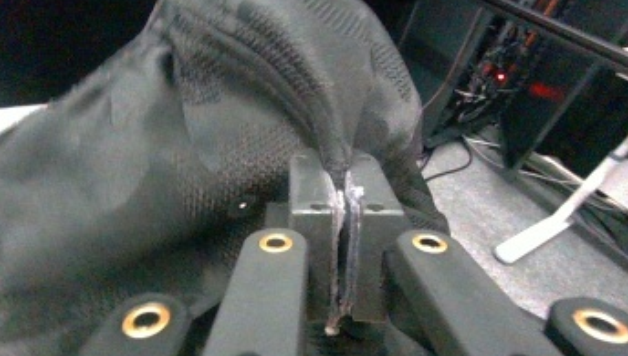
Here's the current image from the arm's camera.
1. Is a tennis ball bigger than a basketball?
No, a tennis ball is much smaller than a basketball.
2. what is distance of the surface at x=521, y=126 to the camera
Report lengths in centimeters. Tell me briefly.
Estimated at 181 cm.
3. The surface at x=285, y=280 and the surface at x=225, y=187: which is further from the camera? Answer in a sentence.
It would be the surface at x=225, y=187.
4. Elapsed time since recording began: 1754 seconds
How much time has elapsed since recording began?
1754 seconds
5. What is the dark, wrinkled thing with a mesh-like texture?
Some dark fabric
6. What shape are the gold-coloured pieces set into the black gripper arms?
They are round rings with a hole in the middle.
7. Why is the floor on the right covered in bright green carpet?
The floor there is actually light grey, not bright green.
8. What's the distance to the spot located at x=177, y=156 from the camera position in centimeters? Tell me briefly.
11 cm from the camera.
